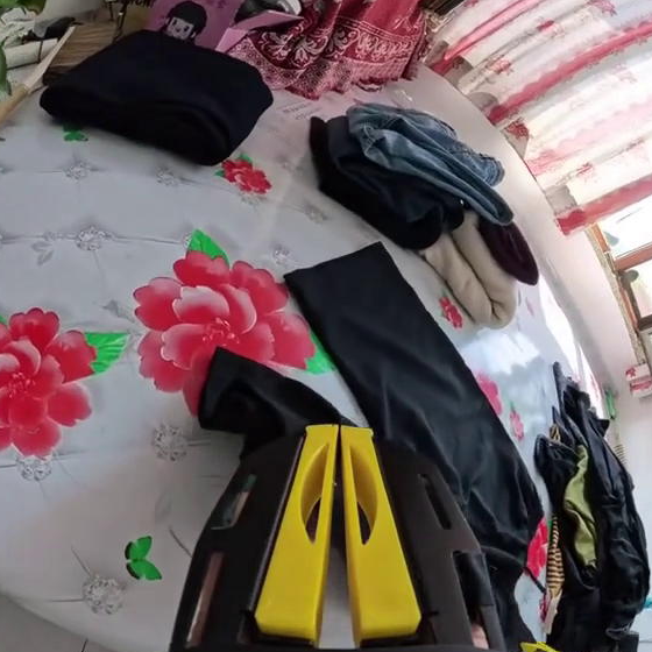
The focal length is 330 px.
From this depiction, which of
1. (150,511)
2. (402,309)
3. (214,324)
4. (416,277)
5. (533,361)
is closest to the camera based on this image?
(150,511)

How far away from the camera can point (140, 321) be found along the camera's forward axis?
0.863 feet

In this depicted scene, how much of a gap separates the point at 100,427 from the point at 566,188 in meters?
1.796

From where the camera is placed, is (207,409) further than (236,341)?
No

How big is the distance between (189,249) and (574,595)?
0.946 m

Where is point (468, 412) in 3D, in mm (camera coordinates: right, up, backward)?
(234, -131, -489)

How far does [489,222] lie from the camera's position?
1.902 ft

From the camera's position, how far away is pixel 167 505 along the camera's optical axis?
0.201 m

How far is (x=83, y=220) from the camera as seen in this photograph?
27.3 cm

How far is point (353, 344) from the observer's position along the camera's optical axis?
1.294 feet

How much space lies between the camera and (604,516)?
0.534 m

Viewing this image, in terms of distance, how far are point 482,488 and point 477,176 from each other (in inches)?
19.63

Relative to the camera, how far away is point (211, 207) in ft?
1.213

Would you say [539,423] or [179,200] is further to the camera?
[539,423]

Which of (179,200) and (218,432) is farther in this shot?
(179,200)

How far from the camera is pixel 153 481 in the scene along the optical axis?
0.206 meters

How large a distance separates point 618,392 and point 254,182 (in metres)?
2.597

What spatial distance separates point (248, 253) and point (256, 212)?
7.4 cm

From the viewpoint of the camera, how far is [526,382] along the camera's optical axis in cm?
73.3

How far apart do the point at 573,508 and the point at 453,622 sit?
2.674 ft

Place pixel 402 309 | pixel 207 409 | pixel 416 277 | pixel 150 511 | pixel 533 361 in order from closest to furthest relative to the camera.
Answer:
pixel 150 511
pixel 207 409
pixel 402 309
pixel 416 277
pixel 533 361

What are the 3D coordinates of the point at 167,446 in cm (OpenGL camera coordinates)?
(-12.6, -8.7, -22.7)

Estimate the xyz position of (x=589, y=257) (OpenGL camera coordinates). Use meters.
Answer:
(1.337, 0.457, -1.395)
